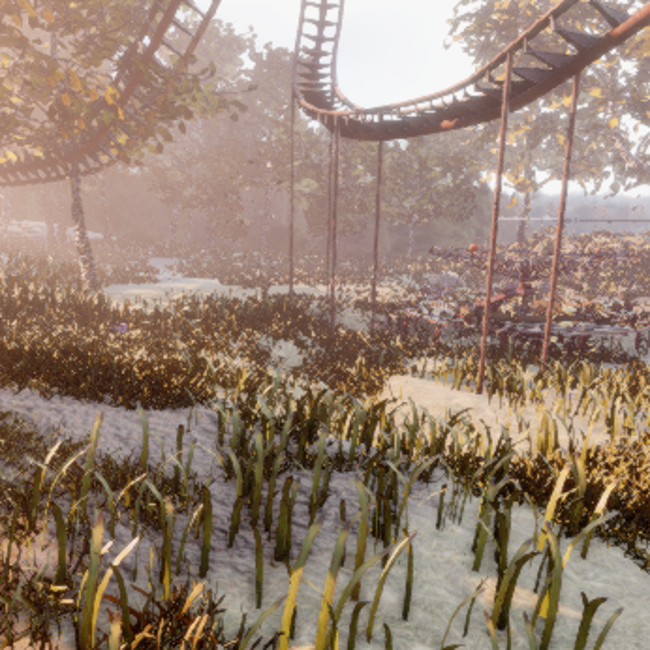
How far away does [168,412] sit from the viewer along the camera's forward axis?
420 inches

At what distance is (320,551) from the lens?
235 inches

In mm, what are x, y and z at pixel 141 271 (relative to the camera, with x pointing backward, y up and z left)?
(-57509, 4847, 17746)

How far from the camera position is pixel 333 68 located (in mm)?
33784

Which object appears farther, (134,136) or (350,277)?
(350,277)

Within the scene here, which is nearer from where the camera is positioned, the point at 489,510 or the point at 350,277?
the point at 489,510

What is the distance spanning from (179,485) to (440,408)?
10196 millimetres

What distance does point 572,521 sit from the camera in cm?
716

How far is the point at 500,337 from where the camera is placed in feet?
88.0

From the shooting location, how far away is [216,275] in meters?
50.7

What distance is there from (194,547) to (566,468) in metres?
4.24

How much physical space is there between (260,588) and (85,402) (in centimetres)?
693

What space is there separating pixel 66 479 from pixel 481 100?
57.9 feet

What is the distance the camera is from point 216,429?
1000 centimetres

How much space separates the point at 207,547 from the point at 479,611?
8.20 ft

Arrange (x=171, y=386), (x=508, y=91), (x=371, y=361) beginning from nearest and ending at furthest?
(x=171, y=386) < (x=508, y=91) < (x=371, y=361)

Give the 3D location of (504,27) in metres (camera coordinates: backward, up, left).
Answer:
(-51.73, 23.50, -14.16)

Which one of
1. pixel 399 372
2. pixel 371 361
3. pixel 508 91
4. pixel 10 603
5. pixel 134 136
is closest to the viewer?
pixel 10 603

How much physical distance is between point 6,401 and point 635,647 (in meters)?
9.47

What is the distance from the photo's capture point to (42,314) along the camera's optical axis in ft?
71.8

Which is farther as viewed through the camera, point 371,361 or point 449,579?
point 371,361

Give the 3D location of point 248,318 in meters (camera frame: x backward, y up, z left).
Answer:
(-25.99, 0.15, 3.37)

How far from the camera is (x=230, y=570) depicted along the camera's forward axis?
5314 mm
